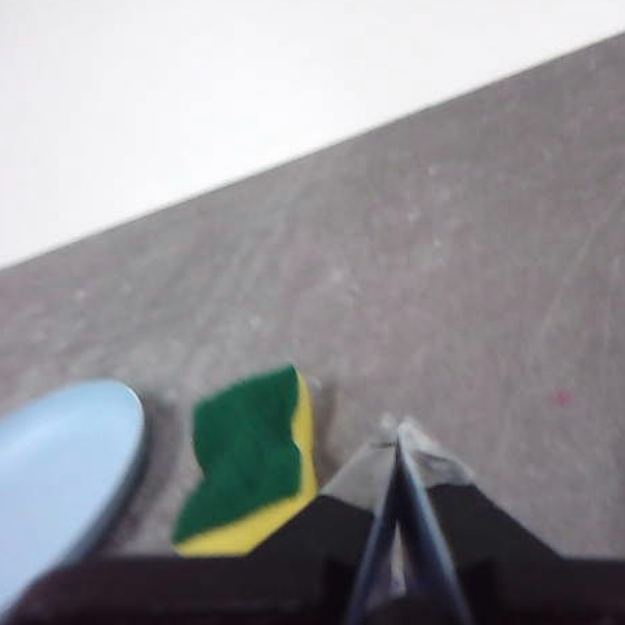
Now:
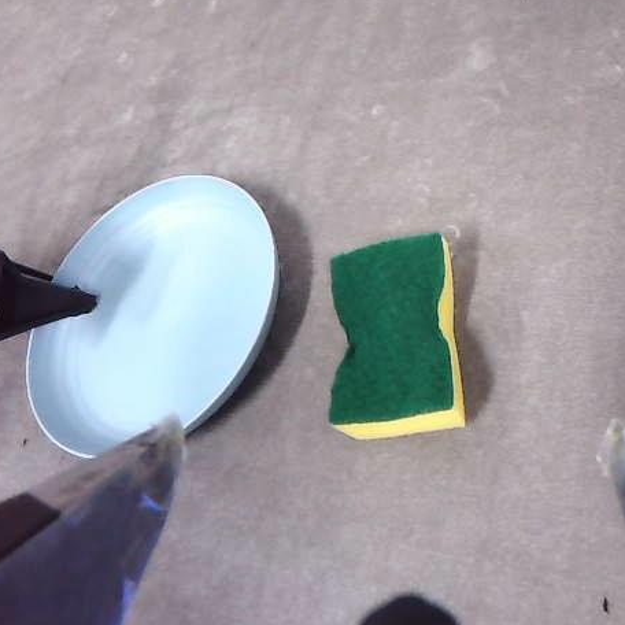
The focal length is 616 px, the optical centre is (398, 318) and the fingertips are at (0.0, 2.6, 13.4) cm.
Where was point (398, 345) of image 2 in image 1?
[250, 455]
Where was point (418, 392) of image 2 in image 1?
[265, 485]
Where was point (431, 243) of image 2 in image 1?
[286, 374]
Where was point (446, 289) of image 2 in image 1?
[299, 408]
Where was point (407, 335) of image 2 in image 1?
[258, 446]
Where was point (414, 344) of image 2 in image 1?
[265, 451]
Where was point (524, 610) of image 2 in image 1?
out of view
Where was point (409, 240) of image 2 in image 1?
[266, 375]
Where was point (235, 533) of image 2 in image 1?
out of view
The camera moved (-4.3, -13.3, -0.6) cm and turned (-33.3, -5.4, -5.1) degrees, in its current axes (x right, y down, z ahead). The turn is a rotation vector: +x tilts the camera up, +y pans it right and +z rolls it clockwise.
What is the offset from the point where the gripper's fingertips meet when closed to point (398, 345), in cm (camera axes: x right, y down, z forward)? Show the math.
Same point in image 1: (250, 455)
Lens distortion: small
With the camera's turn undone = (250, 455) rotated by (33.3, 5.4, 5.1) degrees = (311, 74)
Parallax in y = 74 - 345 = -271 px
Pixels from centre = 74 - 318 = -244 px
Depth = (focal length × move down - pixels from centre × move ahead) / parallax = (616 × (-13.3) - (-244) × (-0.6)) / (-271) = (-8192.8 - 146.4) / (-271) = -8339.2 / (-271) = 30.8 cm
Right of the camera = (x - centre x) × depth / focal length = (398 - 398) × 30.8 / 616 = 0.0 cm
Down from the camera = (y - centre y) × depth / focal length = (345 - 318) × 30.8 / 616 = 1.4 cm
Offset = (right, down, depth) - fingertips = (0.0, 1.4, 30.8) - (0.0, 2.6, 13.4) = (0.0, -1.2, 17.4) cm
Between the fingers? no
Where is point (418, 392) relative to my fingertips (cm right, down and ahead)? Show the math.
Same point in image 1: (265, 485)
Lens distortion: small
With the camera's turn undone = (265, 485) rotated by (33.3, 5.4, 5.1) degrees = (326, 107)
Parallax in y = 107 - 392 = -285 px
Pixels from centre = 107 - 318 = -211 px
Depth = (focal length × move down - pixels from centre × move ahead) / parallax = (616 × (-13.3) - (-211) × (-0.6)) / (-285) = (-8192.8 - 126.6) / (-285) = -8319.4 / (-285) = 29.2 cm
Right of the camera = (x - centre x) × depth / focal length = (418 - 398) × 29.2 / 616 = 0.9 cm
Down from the camera = (y - centre y) × depth / focal length = (392 - 318) × 29.2 / 616 = 3.5 cm
Offset = (right, down, depth) - fingertips = (0.9, 3.5, 29.2) - (0.0, 2.6, 13.4) = (0.9, 0.9, 15.8) cm
Between the fingers? no
